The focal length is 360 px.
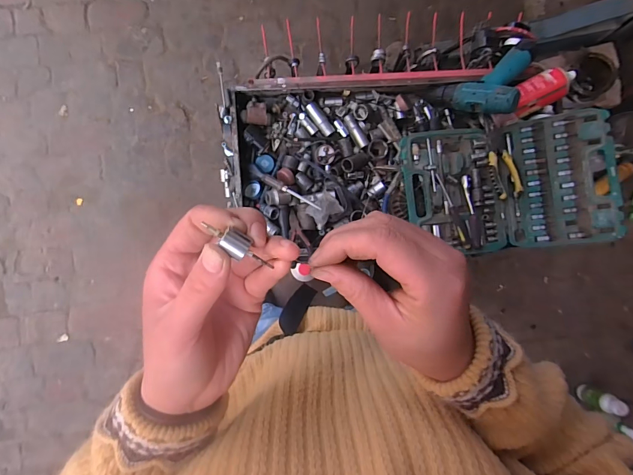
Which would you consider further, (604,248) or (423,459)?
(604,248)

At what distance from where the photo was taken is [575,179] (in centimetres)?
64.6

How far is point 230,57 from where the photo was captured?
1412 millimetres

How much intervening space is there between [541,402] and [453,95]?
60.1 centimetres

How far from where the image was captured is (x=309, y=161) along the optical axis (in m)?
0.753

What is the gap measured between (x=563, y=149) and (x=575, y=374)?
1.408 m

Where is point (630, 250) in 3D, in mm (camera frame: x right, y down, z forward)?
(1253, 53, 1409)

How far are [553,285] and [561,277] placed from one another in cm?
5.2

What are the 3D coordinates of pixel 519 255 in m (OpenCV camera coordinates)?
(0.784, 0.070, 1.375)

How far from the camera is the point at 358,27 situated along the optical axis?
141.8cm

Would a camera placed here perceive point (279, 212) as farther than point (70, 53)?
No

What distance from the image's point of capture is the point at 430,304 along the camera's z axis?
194 mm

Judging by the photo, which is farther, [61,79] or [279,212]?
[61,79]

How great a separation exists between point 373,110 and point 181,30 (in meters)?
1.055

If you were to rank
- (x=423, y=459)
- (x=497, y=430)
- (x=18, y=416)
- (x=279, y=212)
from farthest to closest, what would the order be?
(x=18, y=416) > (x=279, y=212) > (x=497, y=430) > (x=423, y=459)

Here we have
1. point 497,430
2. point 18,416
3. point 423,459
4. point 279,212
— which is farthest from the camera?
point 18,416

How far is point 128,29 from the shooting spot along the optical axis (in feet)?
4.672

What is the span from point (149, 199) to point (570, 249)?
65.91 inches

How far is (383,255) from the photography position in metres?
0.194

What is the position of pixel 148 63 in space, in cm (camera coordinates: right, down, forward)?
(-64.6, -67.2, 142.0)

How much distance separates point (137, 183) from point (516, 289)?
1.546m

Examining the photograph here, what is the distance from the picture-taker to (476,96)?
66.4cm

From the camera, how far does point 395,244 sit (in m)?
0.193
